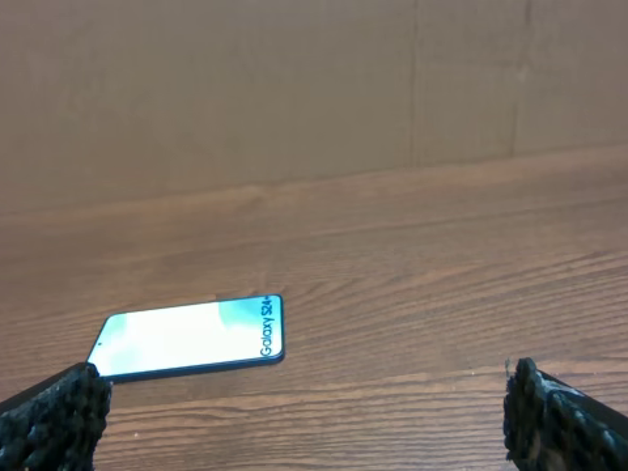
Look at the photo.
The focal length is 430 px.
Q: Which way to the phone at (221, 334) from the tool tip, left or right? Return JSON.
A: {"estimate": "left"}
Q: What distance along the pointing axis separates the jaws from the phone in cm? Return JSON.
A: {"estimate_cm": 20.4}
